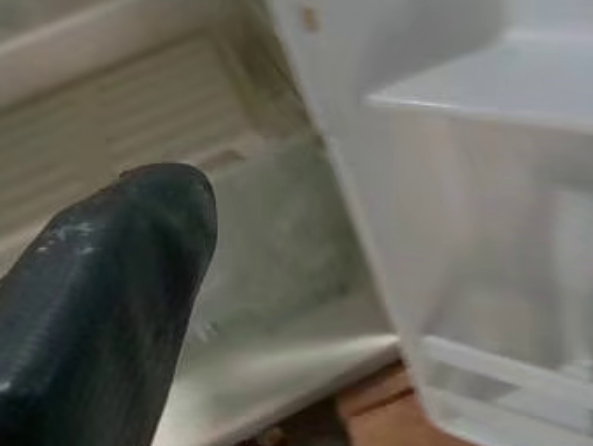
closer to camera: the surface at (157,280) or the surface at (365,352)? The surface at (157,280).
camera-to-surface at (151,46) minus camera-to-surface at (165,248) in cm? Around 74.5 cm.
The surface at (211,381) or the surface at (448,199), which one's closer? The surface at (448,199).
Distance of the surface at (448,199) relative to the surface at (83,353) in cm? Around 42.7 cm.
